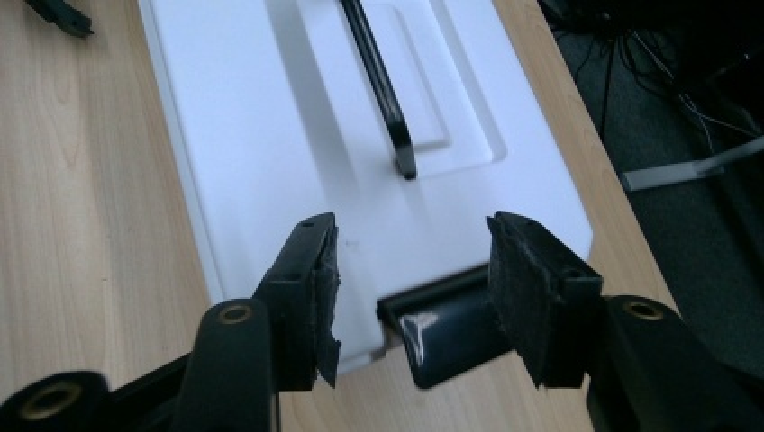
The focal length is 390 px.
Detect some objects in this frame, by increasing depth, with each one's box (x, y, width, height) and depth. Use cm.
grey metal leg: [620, 137, 144, 56]; 129.6 cm
black cable: [618, 32, 58, 71]; 146.9 cm
black cable: [647, 31, 32, 32]; 156.3 cm

